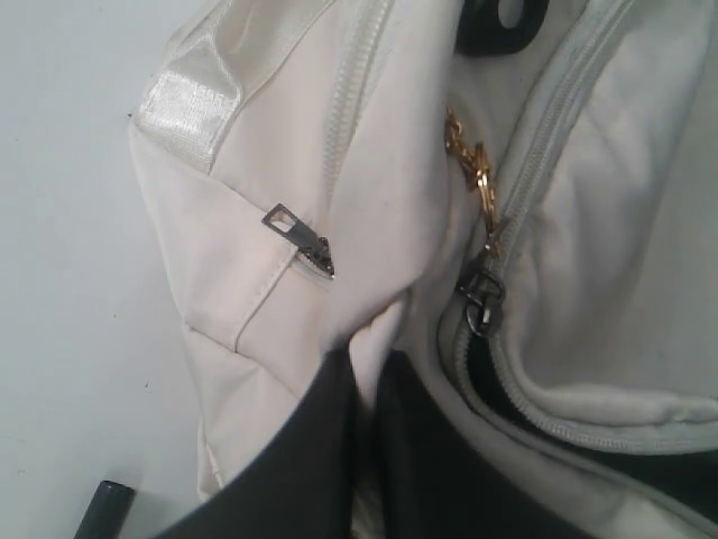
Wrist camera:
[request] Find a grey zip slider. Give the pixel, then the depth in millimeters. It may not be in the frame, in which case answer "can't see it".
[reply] x=482, y=297, 145 millimeters
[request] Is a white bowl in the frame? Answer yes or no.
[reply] No
